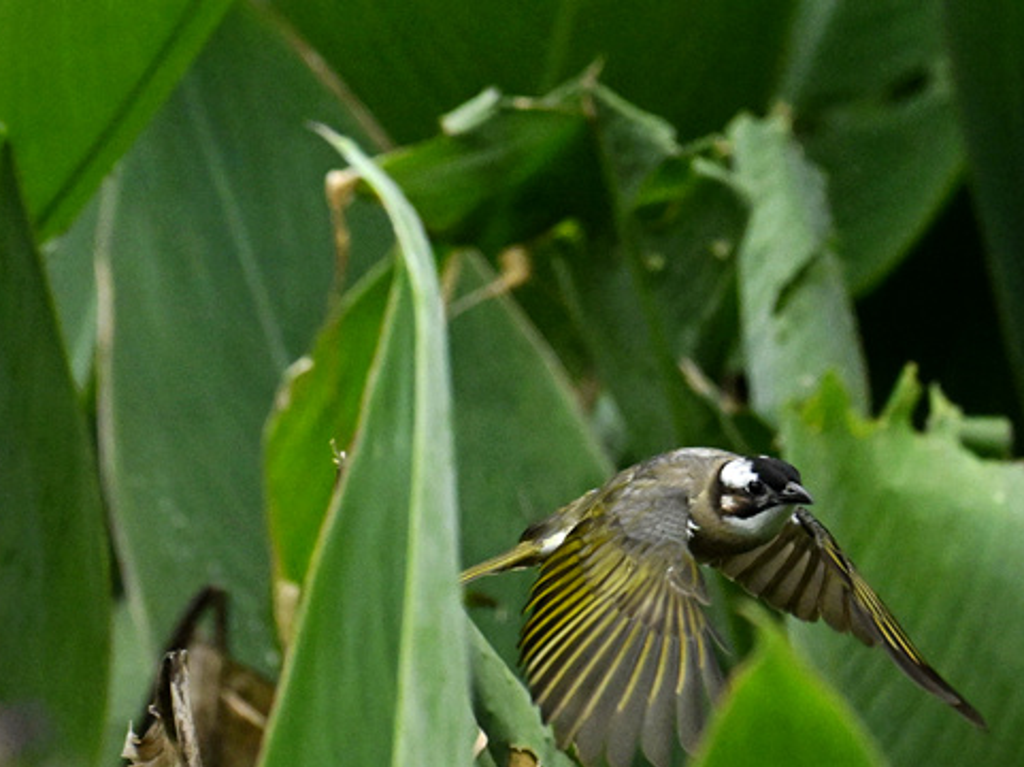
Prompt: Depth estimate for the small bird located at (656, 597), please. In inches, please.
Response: The camera is 34.4 inches from the small bird located at (656, 597).

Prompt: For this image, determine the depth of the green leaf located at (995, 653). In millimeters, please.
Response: Depth: 908 millimeters.

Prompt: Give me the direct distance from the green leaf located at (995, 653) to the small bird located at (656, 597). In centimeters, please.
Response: Best guess: 10.4 centimeters.

